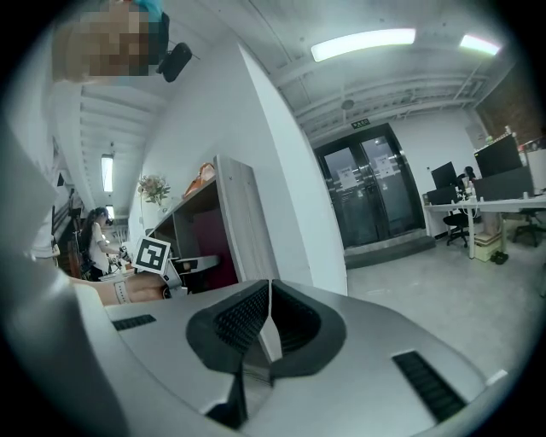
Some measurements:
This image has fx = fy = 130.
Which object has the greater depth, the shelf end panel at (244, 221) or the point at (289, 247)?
the point at (289, 247)
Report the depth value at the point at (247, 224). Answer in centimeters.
27.4 cm
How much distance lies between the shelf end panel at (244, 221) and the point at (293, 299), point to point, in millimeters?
210 mm
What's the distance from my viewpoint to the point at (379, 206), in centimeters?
222.0 cm
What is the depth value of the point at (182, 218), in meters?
0.380 m
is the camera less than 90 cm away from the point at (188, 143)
yes
